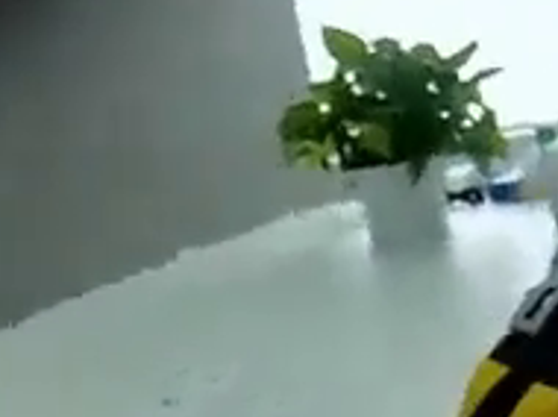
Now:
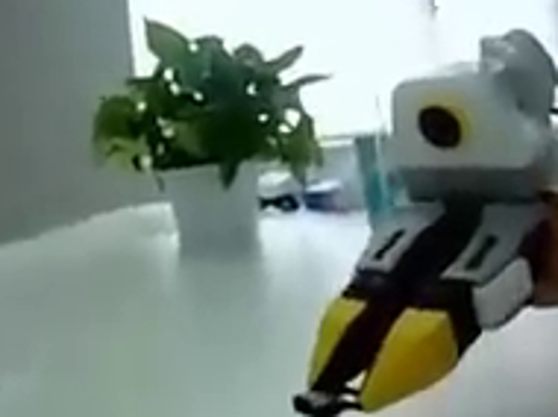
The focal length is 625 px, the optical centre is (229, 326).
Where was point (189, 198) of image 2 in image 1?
[379, 196]
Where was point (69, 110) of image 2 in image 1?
[249, 110]
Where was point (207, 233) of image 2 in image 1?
[397, 230]
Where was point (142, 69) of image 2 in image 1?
[320, 71]
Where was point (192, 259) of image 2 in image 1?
[384, 256]
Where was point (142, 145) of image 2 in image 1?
[329, 146]
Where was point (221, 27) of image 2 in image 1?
[393, 25]
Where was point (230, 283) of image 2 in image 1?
[421, 280]
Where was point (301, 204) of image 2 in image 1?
[486, 196]
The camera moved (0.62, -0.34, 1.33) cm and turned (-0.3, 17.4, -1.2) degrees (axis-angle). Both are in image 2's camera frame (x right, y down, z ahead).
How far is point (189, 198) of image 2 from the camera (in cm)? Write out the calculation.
In image 1: (379, 196)
Lens distortion: small
With the camera's turn undone = (379, 196) rotated by (0.3, -17.4, 1.2) degrees = (189, 197)
Disparity in y = 197 - 198 = -1 px, too small to triangulate
Depth by eye ≈ 93.9 cm
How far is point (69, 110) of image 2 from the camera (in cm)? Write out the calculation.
In image 1: (249, 110)
Lens distortion: too large to triangulate
Depth by eye ≈ 237.0 cm
